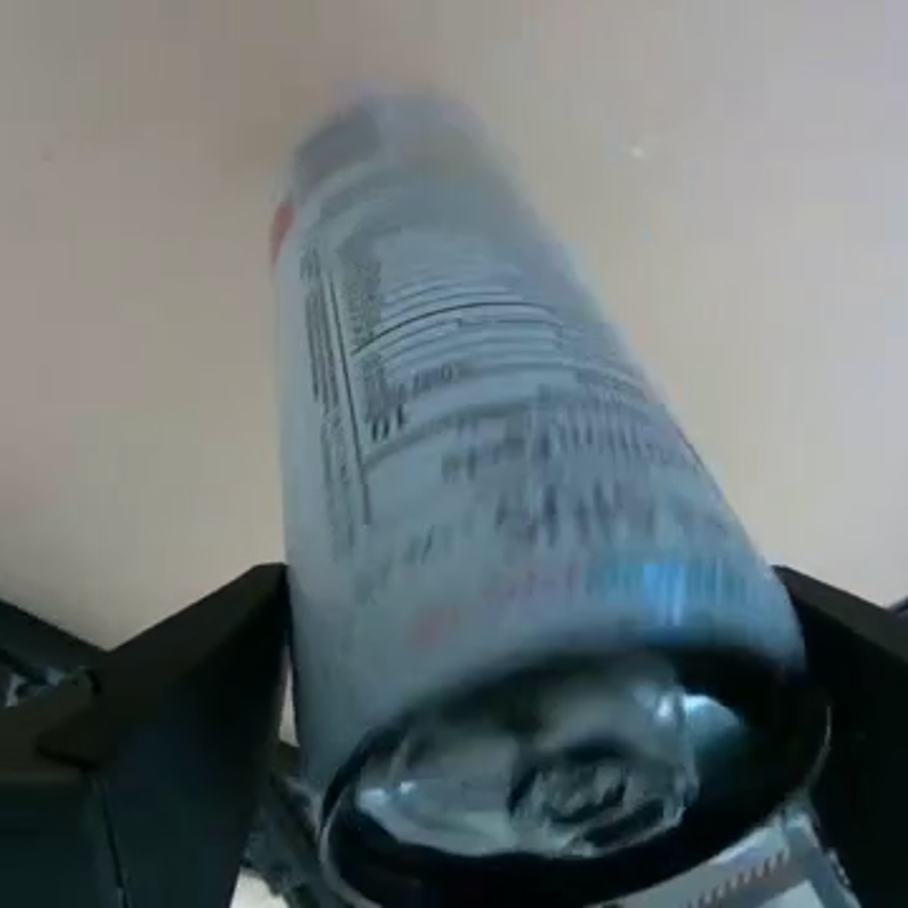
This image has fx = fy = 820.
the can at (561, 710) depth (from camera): 7 centimeters
